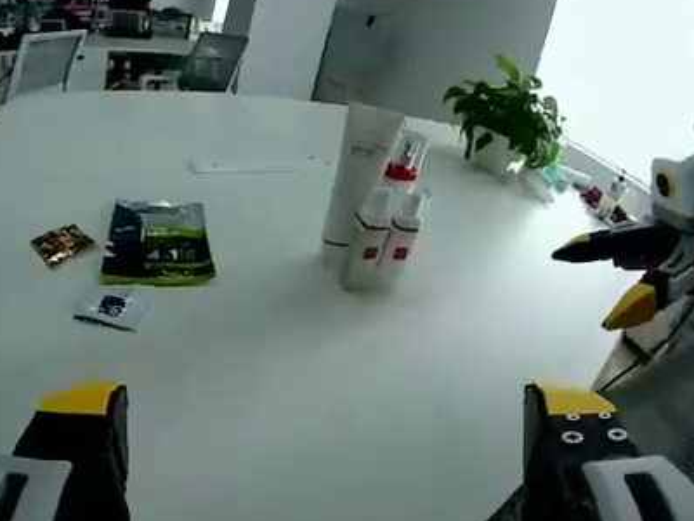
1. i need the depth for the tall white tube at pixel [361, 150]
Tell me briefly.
About 0.345 metres.
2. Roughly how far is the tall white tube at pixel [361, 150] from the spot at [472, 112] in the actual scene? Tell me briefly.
approx 0.838 metres
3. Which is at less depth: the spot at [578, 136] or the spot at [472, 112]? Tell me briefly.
The spot at [472, 112], I think.
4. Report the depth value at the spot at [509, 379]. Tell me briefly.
About 0.339 metres from the camera.
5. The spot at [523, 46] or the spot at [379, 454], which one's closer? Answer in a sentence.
I'd say the spot at [379, 454].
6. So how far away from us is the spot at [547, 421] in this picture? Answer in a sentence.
That's 0.084 metres.
